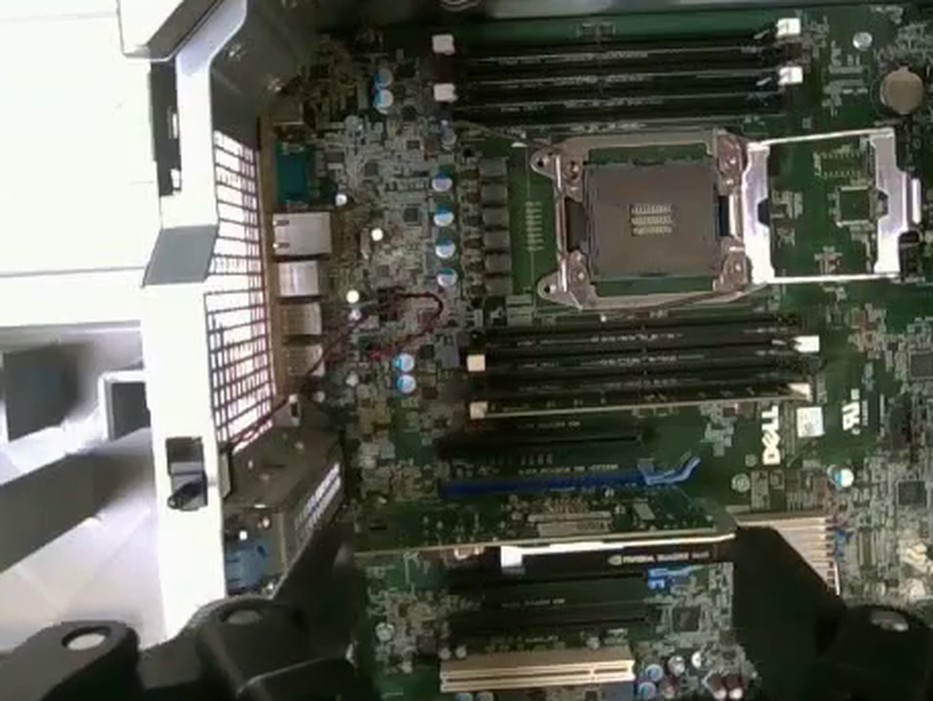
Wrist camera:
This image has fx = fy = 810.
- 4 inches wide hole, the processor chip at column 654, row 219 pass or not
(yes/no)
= Yes
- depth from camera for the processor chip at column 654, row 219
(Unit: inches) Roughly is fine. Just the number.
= 14
